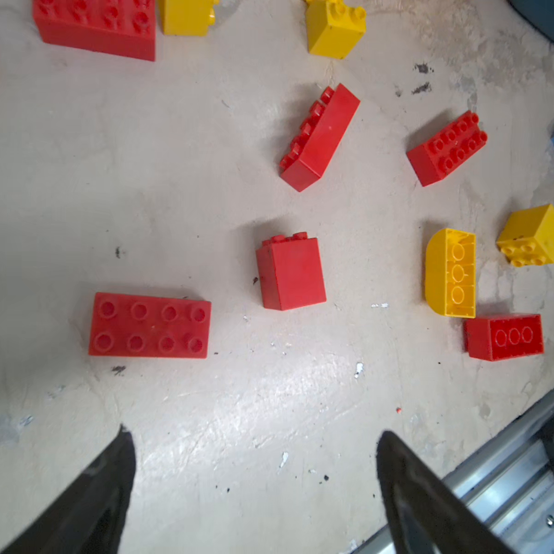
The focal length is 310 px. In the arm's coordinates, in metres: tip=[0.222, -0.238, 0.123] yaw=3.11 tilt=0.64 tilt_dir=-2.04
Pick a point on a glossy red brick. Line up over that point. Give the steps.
Glossy red brick: pixel (102, 26)
Going straight down, the gripper lands at: (200, 372)
Gap right in the picture ≈ -0.062 m
Gap up in the picture ≈ 0.189 m
Picture right, in the arm's axes = (cos(yaw), sin(yaw)) = (cos(3.11), sin(3.11)) = (-1.000, 0.032)
Picture up, in the arm's axes = (-sin(yaw), cos(yaw)) = (-0.032, -1.000)
Move = gap right * picture right + gap up * picture up = -0.062 * (-1.000, 0.032) + 0.189 * (-0.032, -1.000) = (0.056, -0.191) m
New position = tip + move = (0.222, -0.238) + (0.056, -0.191) = (0.278, -0.429) m
Length of the move = sqrt(0.056^2 + (-0.191)^2) = 0.199 m
Already lined up (within 0.02 m)? 0.199 >= 0.02, so no
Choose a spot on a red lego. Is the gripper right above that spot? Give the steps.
Red lego: pixel (302, 166)
Going straight down, the gripper lands at: (200, 372)
Gap right in the picture ≈ 0.059 m
Gap up in the picture ≈ 0.123 m
Picture right, in the arm's axes = (cos(yaw), sin(yaw)) = (cos(3.11), sin(3.11)) = (-1.000, 0.032)
Picture up, in the arm's axes = (-sin(yaw), cos(yaw)) = (-0.032, -1.000)
Move = gap right * picture right + gap up * picture up = 0.059 * (-1.000, 0.032) + 0.123 * (-0.032, -1.000) = (-0.063, -0.121) m
New position = tip + move = (0.222, -0.238) + (-0.063, -0.121) = (0.159, -0.359) m
Length of the move = sqrt((-0.063)^2 + (-0.121)^2) = 0.136 m
Lined up (within 0.02 m)? 0.136 >= 0.02, so no
